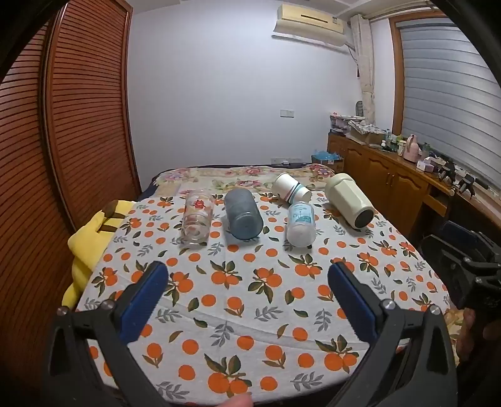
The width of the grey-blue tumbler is 6.1 cm.
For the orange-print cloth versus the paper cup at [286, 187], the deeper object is the paper cup.
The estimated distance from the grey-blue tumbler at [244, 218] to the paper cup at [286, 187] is 17.5 cm.
